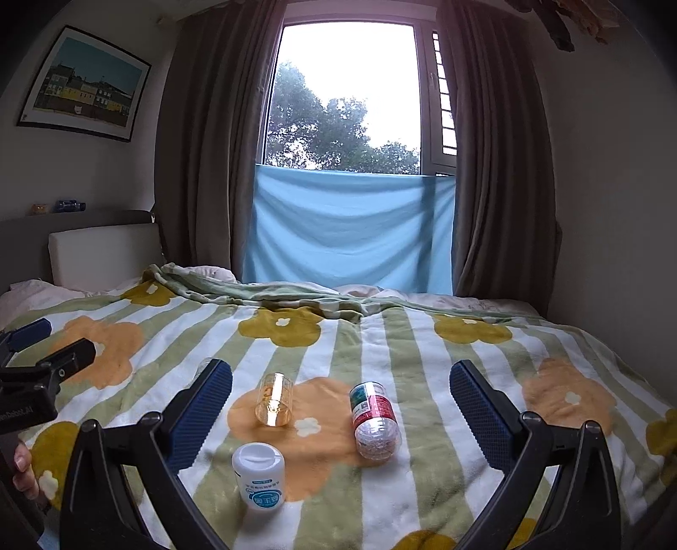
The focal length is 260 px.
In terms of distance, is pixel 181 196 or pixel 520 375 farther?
pixel 181 196

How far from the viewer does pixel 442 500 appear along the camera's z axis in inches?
8.96

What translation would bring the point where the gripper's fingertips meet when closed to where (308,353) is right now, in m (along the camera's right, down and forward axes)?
(-0.075, 0.116, 0.486)

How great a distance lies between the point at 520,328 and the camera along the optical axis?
2.150 feet

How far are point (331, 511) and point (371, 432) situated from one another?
12.4 cm

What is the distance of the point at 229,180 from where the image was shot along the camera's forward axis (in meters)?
1.06

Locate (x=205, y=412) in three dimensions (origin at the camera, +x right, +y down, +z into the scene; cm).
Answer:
(-5.2, 4.7, 8.3)

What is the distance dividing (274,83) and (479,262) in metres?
1.49

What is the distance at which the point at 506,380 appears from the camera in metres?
0.47

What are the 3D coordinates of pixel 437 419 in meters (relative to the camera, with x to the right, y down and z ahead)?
(0.173, 0.226, 0.395)

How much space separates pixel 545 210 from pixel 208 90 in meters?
1.83

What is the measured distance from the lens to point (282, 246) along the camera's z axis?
131.6cm

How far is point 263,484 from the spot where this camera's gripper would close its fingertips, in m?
0.21

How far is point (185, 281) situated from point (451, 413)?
37.31 inches

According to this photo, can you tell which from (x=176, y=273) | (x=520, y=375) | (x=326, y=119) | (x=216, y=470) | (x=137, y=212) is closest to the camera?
(x=216, y=470)

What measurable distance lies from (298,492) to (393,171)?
1367 millimetres

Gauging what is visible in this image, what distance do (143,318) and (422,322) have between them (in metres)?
0.81

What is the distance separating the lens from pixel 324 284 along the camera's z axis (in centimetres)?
134.1

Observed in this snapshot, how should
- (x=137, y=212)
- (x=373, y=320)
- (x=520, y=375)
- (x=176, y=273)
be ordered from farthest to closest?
1. (x=137, y=212)
2. (x=176, y=273)
3. (x=373, y=320)
4. (x=520, y=375)

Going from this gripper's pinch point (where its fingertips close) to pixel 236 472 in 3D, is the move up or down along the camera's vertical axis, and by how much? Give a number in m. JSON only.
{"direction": "down", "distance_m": 0.165}

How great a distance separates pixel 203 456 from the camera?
11.00 inches

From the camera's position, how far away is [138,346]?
1.651 ft

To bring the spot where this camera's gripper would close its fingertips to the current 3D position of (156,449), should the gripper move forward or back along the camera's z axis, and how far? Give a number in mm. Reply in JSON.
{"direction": "back", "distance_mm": 78}

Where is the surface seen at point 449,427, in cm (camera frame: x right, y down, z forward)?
(18.6, 23.3, 36.8)

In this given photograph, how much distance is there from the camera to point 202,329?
2.138 ft

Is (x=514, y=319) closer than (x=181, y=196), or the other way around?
(x=514, y=319)
